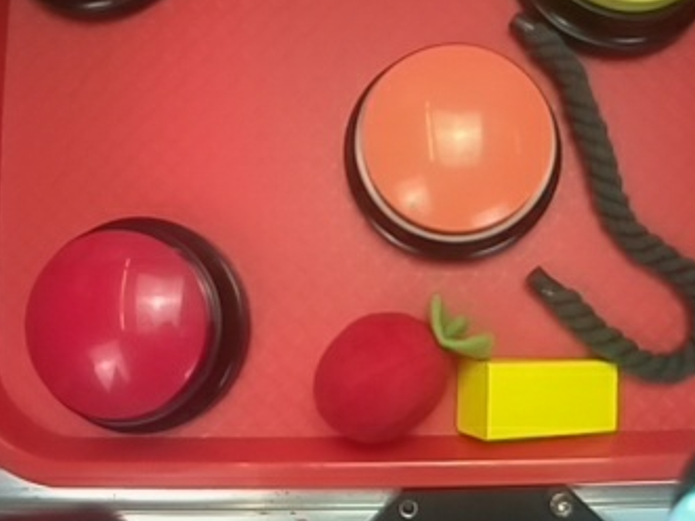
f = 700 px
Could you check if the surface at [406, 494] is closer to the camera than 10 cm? no
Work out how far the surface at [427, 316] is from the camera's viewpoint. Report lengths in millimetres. about 279 mm
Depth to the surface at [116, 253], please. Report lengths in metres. about 0.25 m
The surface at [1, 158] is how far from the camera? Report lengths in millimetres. about 305 mm
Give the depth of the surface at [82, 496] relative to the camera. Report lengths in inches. about 11 in
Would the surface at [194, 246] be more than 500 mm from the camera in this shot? no
